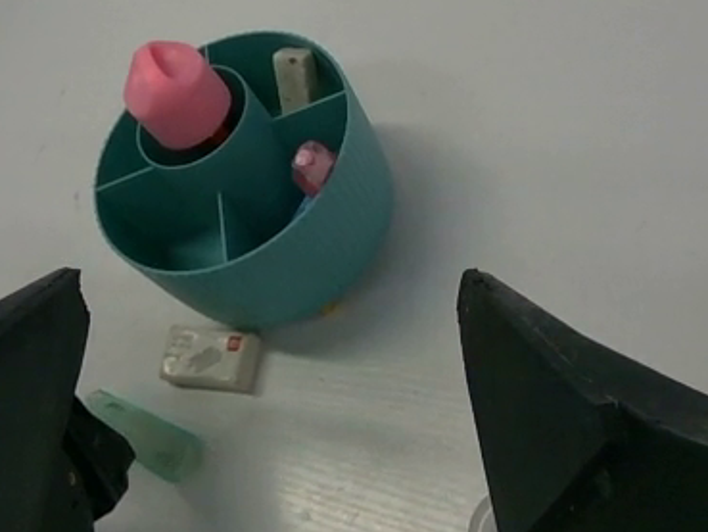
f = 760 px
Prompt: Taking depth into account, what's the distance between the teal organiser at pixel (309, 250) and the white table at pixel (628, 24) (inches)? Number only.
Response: 9.4

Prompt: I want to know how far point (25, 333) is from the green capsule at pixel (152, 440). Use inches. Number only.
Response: 12.3

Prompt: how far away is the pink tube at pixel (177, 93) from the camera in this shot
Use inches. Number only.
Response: 12.5

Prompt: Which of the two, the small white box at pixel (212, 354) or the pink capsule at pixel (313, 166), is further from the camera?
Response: small white box

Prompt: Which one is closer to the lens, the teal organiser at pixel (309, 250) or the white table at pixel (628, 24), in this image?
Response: teal organiser

